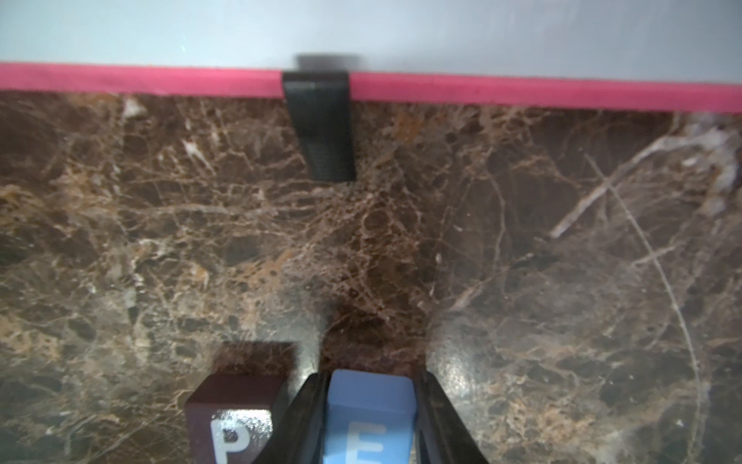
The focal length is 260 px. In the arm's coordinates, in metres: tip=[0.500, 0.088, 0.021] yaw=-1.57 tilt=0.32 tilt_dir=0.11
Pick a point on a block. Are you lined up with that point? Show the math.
Block: pixel (372, 406)
Where the gripper would land: (369, 386)
Offset right in the image ≈ 0.002 m
Offset up in the image ≈ 0.003 m
Image right, in the arm's axes = (cos(yaw), sin(yaw)) = (cos(-1.57), sin(-1.57)) = (0.001, -1.000)
Image up, in the arm's axes = (-sin(yaw), cos(yaw)) = (1.000, 0.001)
Move = offset right · image right + offset up · image up = 0.002 · (0.001, -1.000) + 0.003 · (1.000, 0.001) = (0.003, -0.002) m
New position = tip + move = (0.500, 0.088) + (0.003, -0.002) = (0.503, 0.086) m
Distance to move = √(0.003² + (-0.002)²) = 0.004 m
Lined up (within 0.02 m)? 0.004 < 0.02, so yes
